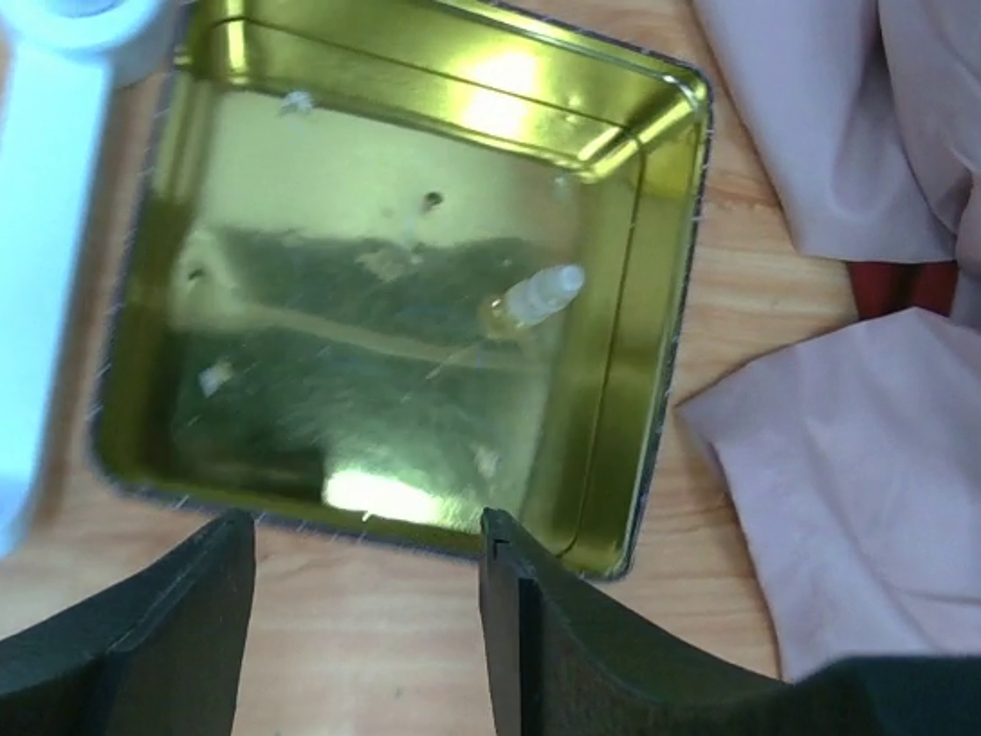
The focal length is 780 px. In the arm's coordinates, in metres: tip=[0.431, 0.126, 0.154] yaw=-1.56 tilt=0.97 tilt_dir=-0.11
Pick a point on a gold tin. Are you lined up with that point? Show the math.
Gold tin: pixel (417, 148)
Where the gripper would land if it went straight down: (328, 519)
Offset right in the picture ≈ 0.033 m
Offset up in the picture ≈ 0.135 m
Picture right, in the arm's axes = (cos(yaw), sin(yaw)) = (cos(-1.56), sin(-1.56)) = (0.011, -1.000)
Picture up, in the arm's axes = (-sin(yaw), cos(yaw)) = (1.000, 0.011)
Move = offset right · picture right + offset up · picture up = 0.033 · (0.011, -1.000) + 0.135 · (1.000, 0.011) = (0.135, -0.032) m
Goal = tip + move = (0.431, 0.126) + (0.135, -0.032) = (0.566, 0.094) m
Length of the move = √(0.135² + (-0.032)²) = 0.139 m
Lined up (within 0.02 m)? 0.139 ≥ 0.02, so no
